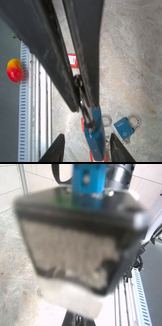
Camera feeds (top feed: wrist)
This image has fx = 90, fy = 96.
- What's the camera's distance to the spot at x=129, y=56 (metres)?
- The camera is 0.29 m from the spot at x=129, y=56.
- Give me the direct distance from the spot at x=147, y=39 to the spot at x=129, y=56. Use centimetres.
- Straight line: 7 cm.
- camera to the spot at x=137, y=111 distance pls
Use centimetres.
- Maybe 26 cm.
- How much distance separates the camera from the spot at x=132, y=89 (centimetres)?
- About 27 cm.
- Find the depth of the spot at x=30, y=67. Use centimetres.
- Approximately 36 cm.
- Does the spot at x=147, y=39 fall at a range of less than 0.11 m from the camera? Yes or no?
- no
